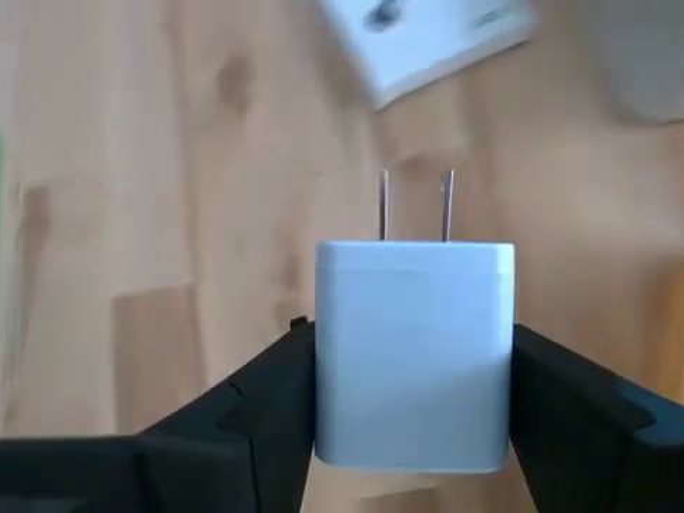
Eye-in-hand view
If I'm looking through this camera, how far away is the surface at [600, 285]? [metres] I'd estimate 0.187 m.
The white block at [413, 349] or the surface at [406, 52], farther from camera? The surface at [406, 52], by depth.
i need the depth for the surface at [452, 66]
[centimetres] It's about 21.5 cm away.
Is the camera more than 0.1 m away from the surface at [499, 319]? no
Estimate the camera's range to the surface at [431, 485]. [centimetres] Its depth is about 17.7 cm.
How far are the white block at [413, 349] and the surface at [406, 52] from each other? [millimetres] approx 170 mm
